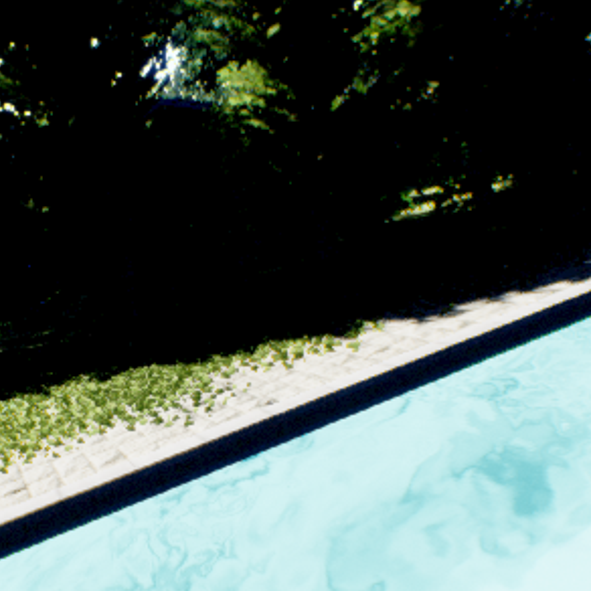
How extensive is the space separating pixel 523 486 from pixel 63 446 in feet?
20.5

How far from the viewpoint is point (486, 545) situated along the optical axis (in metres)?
8.51

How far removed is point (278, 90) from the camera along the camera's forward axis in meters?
17.2

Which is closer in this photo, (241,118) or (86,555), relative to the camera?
(86,555)

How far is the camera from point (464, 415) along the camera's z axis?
8.75 meters

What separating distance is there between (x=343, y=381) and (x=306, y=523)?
5.75ft

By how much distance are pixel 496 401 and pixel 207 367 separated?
4011mm

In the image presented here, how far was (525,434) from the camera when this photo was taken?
367 inches

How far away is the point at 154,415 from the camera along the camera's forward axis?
8.11 metres

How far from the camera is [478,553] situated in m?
8.38

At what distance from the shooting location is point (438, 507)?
865cm

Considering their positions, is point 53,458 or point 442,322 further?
point 442,322

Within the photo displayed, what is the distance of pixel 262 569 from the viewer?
7362 millimetres

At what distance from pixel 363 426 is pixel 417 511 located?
151 centimetres

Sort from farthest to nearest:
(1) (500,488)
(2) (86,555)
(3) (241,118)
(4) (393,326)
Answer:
(3) (241,118) → (4) (393,326) → (1) (500,488) → (2) (86,555)

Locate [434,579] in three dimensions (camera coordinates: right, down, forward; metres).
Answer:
(1.68, 3.53, 8.03)

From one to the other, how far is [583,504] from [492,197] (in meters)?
12.8

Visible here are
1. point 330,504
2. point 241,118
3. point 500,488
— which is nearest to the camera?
point 330,504

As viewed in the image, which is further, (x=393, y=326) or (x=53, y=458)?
(x=393, y=326)

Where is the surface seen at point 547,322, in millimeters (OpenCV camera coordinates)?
(3148, 462, 9335)

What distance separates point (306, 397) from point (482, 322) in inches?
110

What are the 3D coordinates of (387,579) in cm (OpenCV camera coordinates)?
(115, 364, 817)

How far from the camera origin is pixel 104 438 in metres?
7.69
